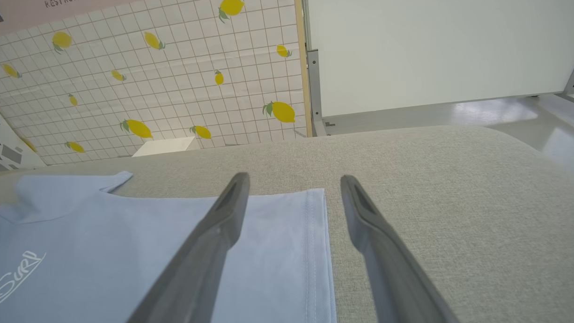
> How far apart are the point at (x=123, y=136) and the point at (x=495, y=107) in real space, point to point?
173.2 centimeters
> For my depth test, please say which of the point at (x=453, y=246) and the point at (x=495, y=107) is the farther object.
the point at (x=495, y=107)
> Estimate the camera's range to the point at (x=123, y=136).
96.7 centimeters
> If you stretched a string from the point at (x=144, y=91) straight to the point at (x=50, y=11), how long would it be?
35.9 centimeters
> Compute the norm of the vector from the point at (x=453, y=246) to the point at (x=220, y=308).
20.4 centimeters
